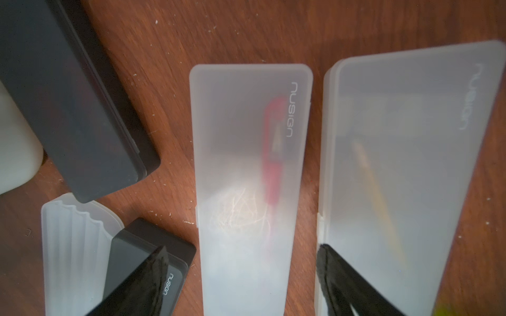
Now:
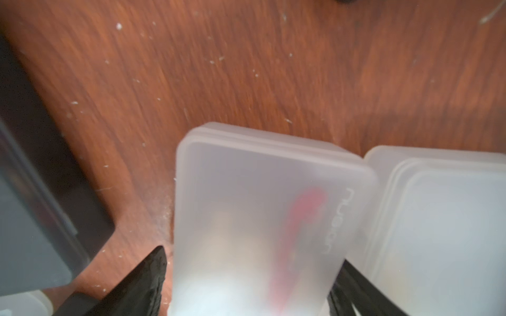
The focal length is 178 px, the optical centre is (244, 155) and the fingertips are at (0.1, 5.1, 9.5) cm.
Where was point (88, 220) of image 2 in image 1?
[144, 148]
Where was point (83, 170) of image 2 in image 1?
[140, 119]
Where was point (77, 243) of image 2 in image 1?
[139, 158]
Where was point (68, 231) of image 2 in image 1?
[134, 149]
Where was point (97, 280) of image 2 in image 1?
[151, 206]
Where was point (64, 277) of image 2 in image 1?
[134, 177]
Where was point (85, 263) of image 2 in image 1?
[144, 173]
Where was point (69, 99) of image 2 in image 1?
[132, 72]
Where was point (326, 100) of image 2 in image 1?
[286, 40]
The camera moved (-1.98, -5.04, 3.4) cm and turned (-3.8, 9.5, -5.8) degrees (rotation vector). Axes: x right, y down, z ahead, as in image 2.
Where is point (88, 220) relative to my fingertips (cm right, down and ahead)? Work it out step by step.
In image 1: (144, 148)
Lens distortion: small
Corrected for the turn = (144, 148) rotated by (3.8, -9.5, 5.8) degrees = (102, 122)
Disparity in y = 122 - 220 = -98 px
Pixels from centre = 122 - 155 = -33 px
Depth = (focal length · move down - pixels from centre · move ahead) / disparity = (178 · (-5.04) - (-33) · 3.4) / (-98) = (-897.12 - (-112.2)) / (-98) = -784.92 / (-98) = 8.0 cm
Right of the camera = (x - centre x) · depth / focal length = (88 - 244) · 8.0 / 178 = -7.0 cm
Down from the camera = (y - centre y) · depth / focal length = (220 - 155) · 8.0 / 178 = 2.9 cm
Offset = (right, down, depth) - fingertips = (-7.0, 2.9, 8.0) - (0.1, 5.1, 9.5) = (-7.1, -2.2, -1.5) cm
Would closing now pinch that exact spot? no
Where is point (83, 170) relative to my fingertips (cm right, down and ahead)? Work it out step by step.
In image 1: (140, 119)
Lens distortion: small
Corrected for the turn = (140, 119) rotated by (3.8, -9.5, 5.8) degrees = (99, 88)
Disparity in y = 88 - 170 = -82 px
Pixels from centre = 88 - 155 = -67 px
Depth = (focal length · move down - pixels from centre · move ahead) / disparity = (178 · (-5.04) - (-67) · 3.4) / (-82) = (-897.12 - (-227.8)) / (-82) = -669.32 / (-82) = 8.2 cm
Right of the camera = (x - centre x) · depth / focal length = (83 - 244) · 8.2 / 178 = -7.4 cm
Down from the camera = (y - centre y) · depth / focal length = (170 - 155) · 8.2 / 178 = 0.7 cm
Offset = (right, down, depth) - fingertips = (-7.4, 0.7, 8.2) - (0.1, 5.1, 9.5) = (-7.5, -4.4, -1.3) cm
Would closing now pinch that exact spot? no
